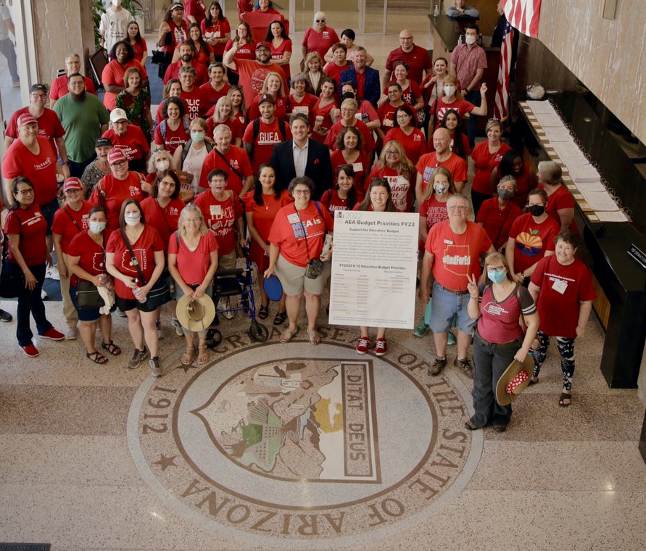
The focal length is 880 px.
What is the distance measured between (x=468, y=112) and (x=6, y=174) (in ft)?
16.4

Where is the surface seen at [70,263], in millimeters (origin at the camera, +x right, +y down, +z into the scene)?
(-2130, -104, 7518)

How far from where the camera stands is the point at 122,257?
742cm

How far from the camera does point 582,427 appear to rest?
7.28m

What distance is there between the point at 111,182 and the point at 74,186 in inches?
23.3

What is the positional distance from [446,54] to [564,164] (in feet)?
18.9

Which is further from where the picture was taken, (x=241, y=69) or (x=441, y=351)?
(x=241, y=69)

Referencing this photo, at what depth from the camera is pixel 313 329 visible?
27.5 feet

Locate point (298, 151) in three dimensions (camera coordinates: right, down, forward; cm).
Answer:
(-24, -121, 855)

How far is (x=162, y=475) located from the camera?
6.73 metres

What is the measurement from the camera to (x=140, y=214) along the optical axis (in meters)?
7.35

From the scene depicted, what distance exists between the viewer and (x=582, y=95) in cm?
1255

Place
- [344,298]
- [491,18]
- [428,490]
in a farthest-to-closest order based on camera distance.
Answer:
1. [491,18]
2. [344,298]
3. [428,490]

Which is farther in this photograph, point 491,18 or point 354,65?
point 491,18

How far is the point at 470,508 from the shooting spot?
644cm

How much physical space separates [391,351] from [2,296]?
12.2 ft

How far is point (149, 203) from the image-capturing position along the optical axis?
772cm

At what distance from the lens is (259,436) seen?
7167 millimetres

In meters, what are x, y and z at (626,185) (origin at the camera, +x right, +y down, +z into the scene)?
(3.29, -0.98, 9.41)

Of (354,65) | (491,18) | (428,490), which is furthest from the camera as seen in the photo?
(491,18)

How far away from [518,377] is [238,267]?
11.5ft

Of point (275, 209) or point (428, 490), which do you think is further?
point (275, 209)

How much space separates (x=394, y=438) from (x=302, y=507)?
1.09 metres
